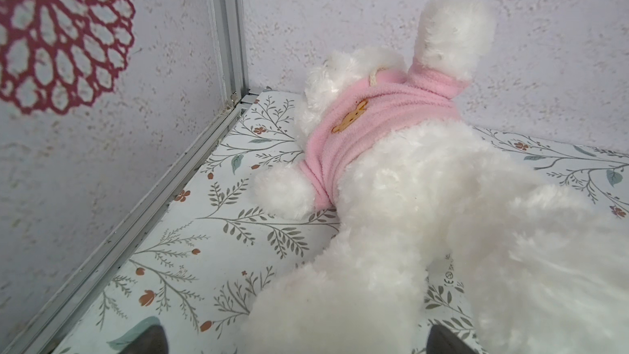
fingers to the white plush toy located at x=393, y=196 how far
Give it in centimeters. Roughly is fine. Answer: 11 cm
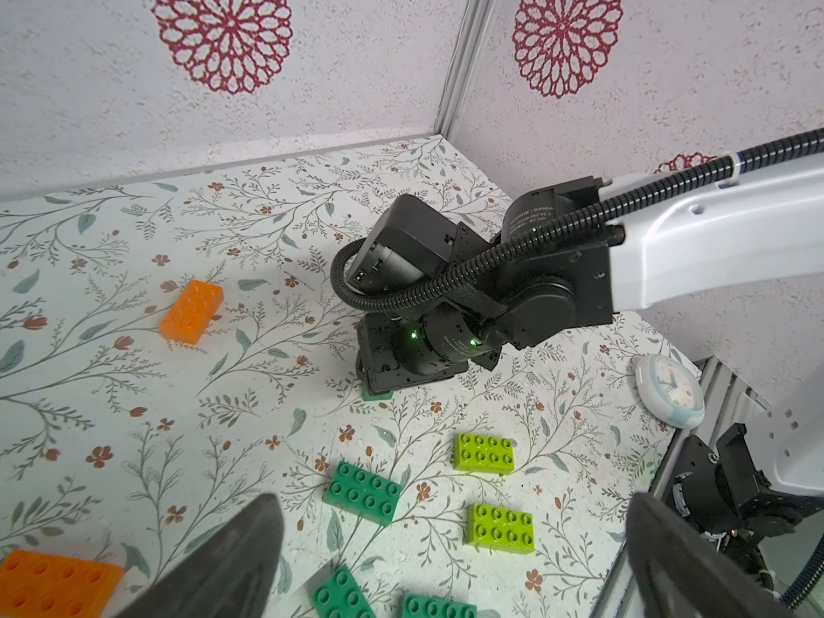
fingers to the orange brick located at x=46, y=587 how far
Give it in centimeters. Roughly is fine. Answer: 33 cm
